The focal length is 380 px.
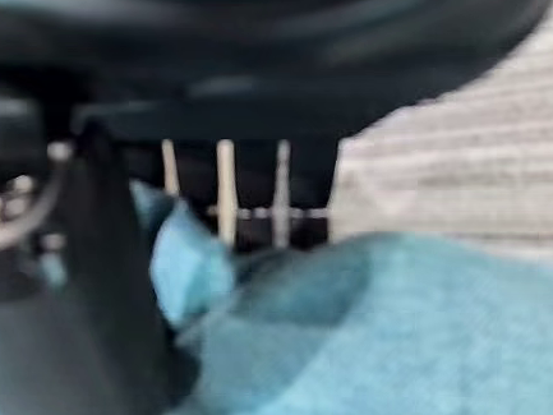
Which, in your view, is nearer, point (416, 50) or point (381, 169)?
point (416, 50)

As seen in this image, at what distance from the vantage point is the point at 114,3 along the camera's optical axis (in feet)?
0.145

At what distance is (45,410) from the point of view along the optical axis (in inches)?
2.85

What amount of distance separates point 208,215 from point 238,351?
0.171ft

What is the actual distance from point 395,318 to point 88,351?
74mm

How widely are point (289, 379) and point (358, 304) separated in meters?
0.027

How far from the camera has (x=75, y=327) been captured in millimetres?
64

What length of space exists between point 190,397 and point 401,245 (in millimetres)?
70

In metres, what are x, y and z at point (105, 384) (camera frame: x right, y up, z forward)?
(-0.034, -0.035, 0.073)

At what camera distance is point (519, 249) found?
0.292 m

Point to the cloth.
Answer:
[418, 364]

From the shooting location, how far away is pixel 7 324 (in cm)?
5.9

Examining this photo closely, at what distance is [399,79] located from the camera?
58 mm

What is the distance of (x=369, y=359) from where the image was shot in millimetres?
99

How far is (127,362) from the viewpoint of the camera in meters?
0.074

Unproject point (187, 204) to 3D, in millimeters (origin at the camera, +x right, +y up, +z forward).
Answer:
(-32, 1, 135)

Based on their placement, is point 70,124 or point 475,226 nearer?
point 70,124

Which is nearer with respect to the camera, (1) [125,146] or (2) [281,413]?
(1) [125,146]
